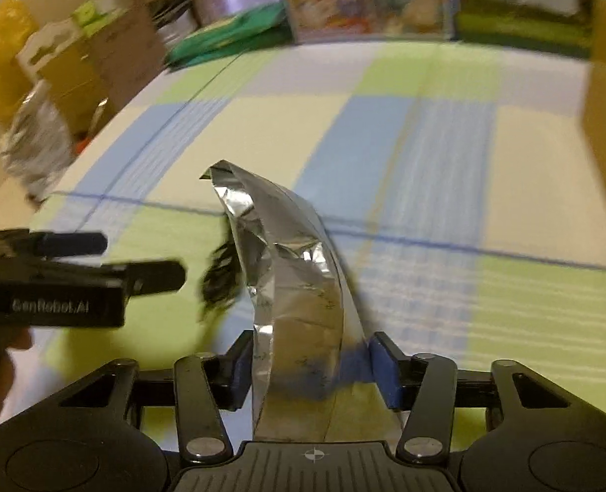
Input: Which is nearest the camera out of pixel (433, 389) and the silver foil bag located at (290, 285)?
Output: Pixel (433, 389)
Input: Is pixel (336, 26) in front of pixel (510, 90), as seen from the camera? True or false?
Output: False
Input: Give me the depth of pixel (46, 302). (in mm)
Output: ~122 mm
Input: I need to know: is pixel (395, 105) over 500 mm from the camera? True or false?
Output: False
